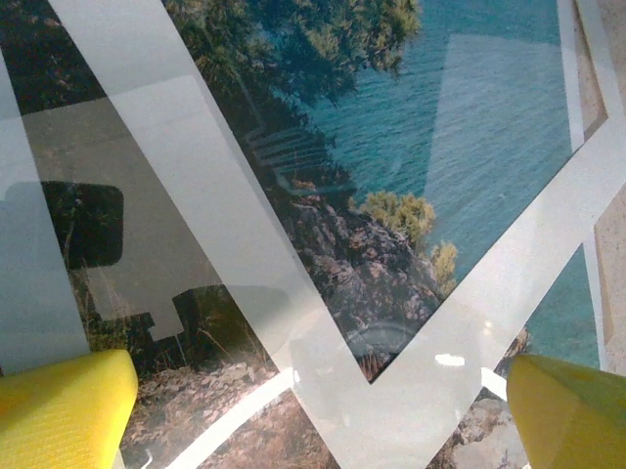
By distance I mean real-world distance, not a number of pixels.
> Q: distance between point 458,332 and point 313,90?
Around 11.9 centimeters
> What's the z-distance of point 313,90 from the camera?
Around 12.5 centimeters
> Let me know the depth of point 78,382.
Around 7.4 centimeters
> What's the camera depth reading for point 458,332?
Around 16.8 centimeters
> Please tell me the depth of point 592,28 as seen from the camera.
Around 24.9 centimeters
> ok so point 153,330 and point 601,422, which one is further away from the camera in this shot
Point 153,330
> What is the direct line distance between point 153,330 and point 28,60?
Around 6.9 centimeters
